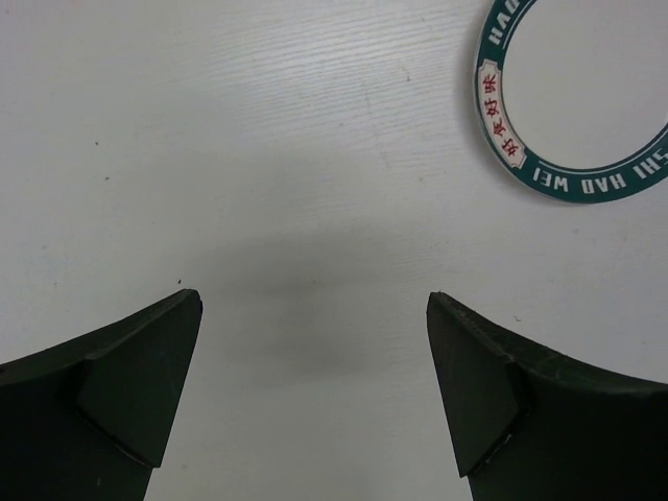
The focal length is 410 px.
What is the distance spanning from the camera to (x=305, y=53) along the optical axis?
290 millimetres

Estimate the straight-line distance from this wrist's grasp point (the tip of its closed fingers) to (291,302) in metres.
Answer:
0.190

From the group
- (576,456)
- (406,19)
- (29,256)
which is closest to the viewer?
(576,456)

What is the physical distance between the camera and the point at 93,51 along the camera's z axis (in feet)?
0.949

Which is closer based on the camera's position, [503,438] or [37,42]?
[503,438]

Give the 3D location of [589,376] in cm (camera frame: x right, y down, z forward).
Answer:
(4.7, 2.2, 7.3)

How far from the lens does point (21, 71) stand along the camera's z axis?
293mm

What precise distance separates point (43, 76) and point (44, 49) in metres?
0.018

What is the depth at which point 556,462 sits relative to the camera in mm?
66

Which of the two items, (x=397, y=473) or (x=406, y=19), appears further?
(x=397, y=473)

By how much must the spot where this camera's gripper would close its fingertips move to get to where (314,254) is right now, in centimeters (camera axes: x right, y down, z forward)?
(-0.4, -1.7, 17.7)

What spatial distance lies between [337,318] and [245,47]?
217mm

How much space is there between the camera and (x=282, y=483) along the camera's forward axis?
38.3 cm

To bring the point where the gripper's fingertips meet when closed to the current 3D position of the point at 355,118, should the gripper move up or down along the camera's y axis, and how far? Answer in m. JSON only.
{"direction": "up", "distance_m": 0.117}

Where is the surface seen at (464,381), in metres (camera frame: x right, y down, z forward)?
(0.036, 0.033, 0.107)

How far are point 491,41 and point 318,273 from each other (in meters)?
0.205

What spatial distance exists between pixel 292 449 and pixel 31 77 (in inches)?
14.38

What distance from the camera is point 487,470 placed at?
0.092 metres

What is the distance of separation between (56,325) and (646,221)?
48.9 cm

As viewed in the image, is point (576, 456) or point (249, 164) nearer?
point (576, 456)

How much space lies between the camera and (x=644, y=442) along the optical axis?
0.051 meters

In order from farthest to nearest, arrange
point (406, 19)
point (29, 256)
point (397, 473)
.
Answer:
point (397, 473) → point (29, 256) → point (406, 19)

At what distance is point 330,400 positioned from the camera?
0.360 meters

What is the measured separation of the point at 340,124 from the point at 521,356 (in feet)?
0.815

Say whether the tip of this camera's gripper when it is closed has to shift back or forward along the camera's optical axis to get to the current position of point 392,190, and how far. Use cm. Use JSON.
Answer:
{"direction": "forward", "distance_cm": 16.5}

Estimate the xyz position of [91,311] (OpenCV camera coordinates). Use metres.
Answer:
(-0.196, 0.048, 0.339)

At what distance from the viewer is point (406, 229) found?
32.2cm
